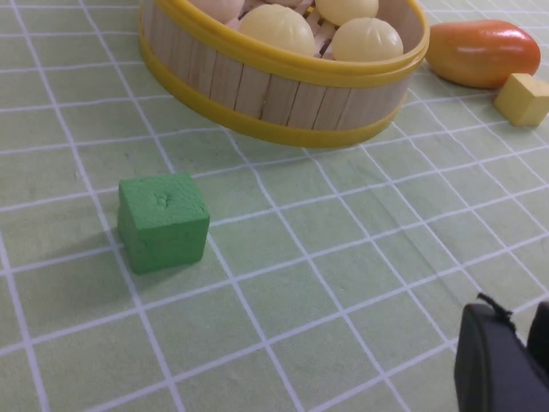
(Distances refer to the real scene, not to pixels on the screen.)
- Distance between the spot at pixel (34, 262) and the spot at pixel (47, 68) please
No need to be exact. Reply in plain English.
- The straight-line distance between the spot at pixel (34, 262) and the spot at pixel (47, 68) is 16 centimetres.
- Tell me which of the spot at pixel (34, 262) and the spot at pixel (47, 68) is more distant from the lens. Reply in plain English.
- Looking at the spot at pixel (34, 262) and the spot at pixel (47, 68), the one further back is the spot at pixel (47, 68).
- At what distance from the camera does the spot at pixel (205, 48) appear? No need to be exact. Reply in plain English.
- The camera sees the spot at pixel (205, 48) at a depth of 33 centimetres.
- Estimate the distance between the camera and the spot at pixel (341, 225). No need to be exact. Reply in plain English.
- The distance from the camera to the spot at pixel (341, 225) is 32 centimetres.
